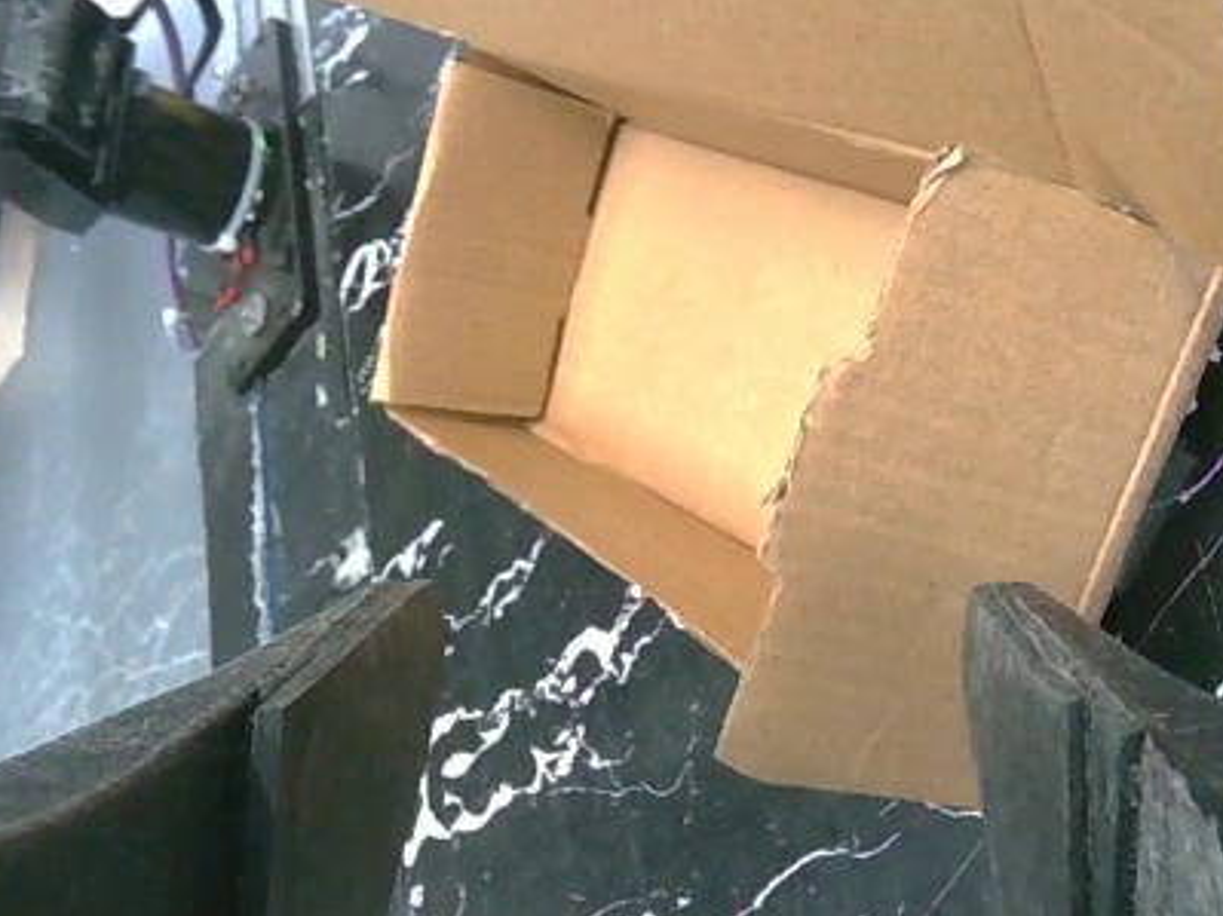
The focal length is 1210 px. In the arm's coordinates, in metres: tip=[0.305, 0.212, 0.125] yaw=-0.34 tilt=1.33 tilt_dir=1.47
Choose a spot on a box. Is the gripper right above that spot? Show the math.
Box: pixel (841, 215)
Going straight down, the gripper lands at: (809, 634)
Offset right in the image ≈ -0.037 m, after correcting for the viewing angle (in raw pixels, the point is right of the landing spot)
Offset up in the image ≈ 0.109 m
Image right, in the arm's axes = (cos(yaw), sin(yaw)) = (cos(-0.34), sin(-0.34)) = (0.943, -0.333)
Image up, in the arm's axes = (-sin(yaw), cos(yaw)) = (0.333, 0.943)
Move = offset right · image right + offset up · image up = -0.037 · (0.943, -0.333) + 0.109 · (0.333, 0.943) = (0.001, 0.115) m
Goal = tip + move = (0.305, 0.212) + (0.001, 0.115) = (0.306, 0.327) m
Distance to move = √(0.001² + 0.115²) = 0.115 m
Lined up (within 0.02 m)? 0.115 ≥ 0.02, so no
